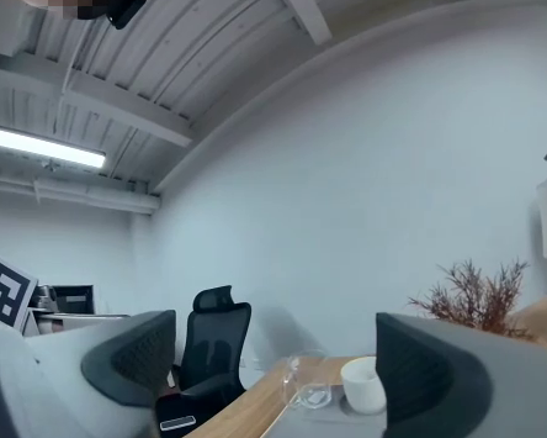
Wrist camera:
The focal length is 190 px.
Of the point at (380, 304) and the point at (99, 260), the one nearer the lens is the point at (380, 304).
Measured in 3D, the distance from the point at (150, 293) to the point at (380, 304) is 3.1 metres.
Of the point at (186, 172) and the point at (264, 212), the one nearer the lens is the point at (264, 212).
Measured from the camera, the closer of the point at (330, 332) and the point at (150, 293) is the point at (330, 332).
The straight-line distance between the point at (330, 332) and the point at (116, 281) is 3.1 metres.
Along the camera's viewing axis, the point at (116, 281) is 2.3 metres out.
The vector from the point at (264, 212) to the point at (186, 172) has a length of 1.3 metres.
